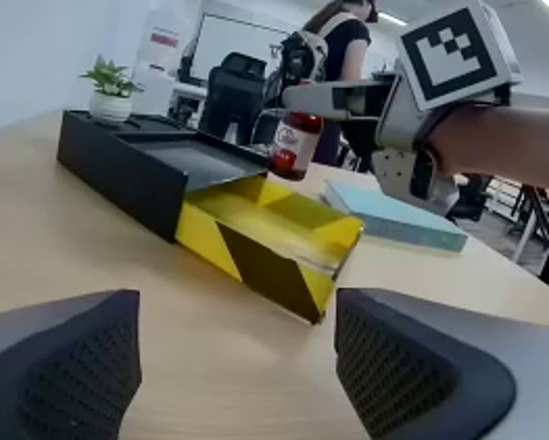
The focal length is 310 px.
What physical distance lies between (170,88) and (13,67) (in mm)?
1718

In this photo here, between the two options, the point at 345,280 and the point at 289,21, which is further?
the point at 289,21

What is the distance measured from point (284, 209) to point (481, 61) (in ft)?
1.141

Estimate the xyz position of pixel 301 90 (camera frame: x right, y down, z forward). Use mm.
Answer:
(26, -115, 266)

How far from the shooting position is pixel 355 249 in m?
0.473

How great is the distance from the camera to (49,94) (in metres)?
0.688

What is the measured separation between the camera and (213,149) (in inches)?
20.03

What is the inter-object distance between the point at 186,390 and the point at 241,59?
7.351ft

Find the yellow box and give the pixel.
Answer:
[272, 245]

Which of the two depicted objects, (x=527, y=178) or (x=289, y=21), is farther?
(x=289, y=21)

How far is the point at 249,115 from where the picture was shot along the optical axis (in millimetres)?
2238

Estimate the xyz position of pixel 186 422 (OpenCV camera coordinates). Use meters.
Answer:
(-0.047, 0.120, 0.174)

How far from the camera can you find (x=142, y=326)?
8.89 inches

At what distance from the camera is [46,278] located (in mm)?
222

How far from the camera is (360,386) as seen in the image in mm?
95

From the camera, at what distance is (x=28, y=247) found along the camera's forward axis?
24.0cm

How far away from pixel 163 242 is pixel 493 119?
325 mm

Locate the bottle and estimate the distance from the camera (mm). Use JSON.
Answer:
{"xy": [297, 144], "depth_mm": 315}

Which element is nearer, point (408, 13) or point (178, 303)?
point (178, 303)
